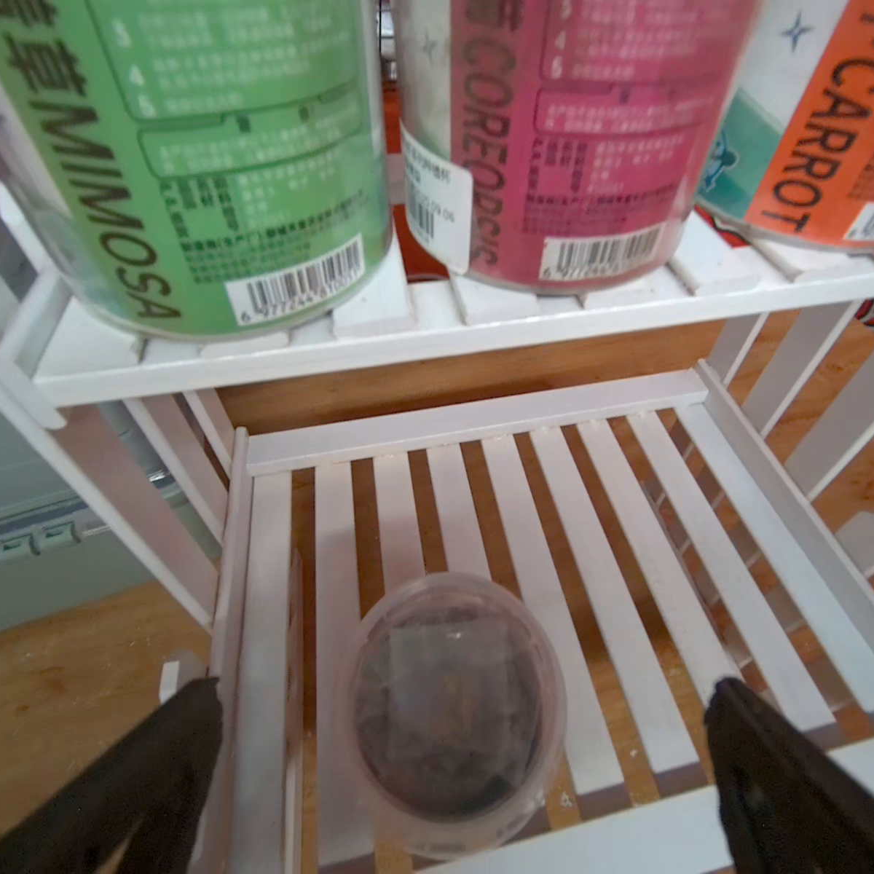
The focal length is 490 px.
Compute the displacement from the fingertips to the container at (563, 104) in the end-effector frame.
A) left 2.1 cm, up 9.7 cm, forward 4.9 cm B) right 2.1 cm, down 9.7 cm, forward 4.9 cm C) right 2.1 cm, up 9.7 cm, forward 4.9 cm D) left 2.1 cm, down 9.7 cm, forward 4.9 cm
C
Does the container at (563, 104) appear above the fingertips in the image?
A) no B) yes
B
